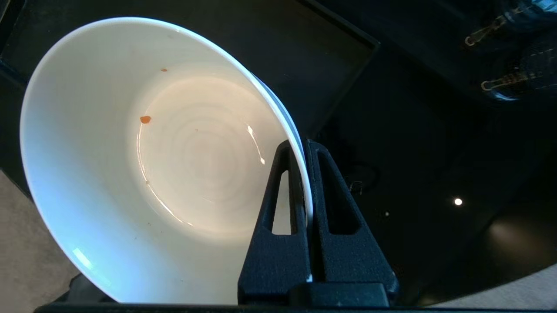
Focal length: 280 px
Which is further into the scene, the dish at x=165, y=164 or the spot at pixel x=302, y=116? the spot at pixel x=302, y=116
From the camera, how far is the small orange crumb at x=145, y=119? 14.5 cm
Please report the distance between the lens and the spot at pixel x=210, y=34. 28.7 cm
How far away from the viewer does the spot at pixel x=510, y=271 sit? 26.3 cm
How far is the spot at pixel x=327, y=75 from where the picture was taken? 27.0 cm
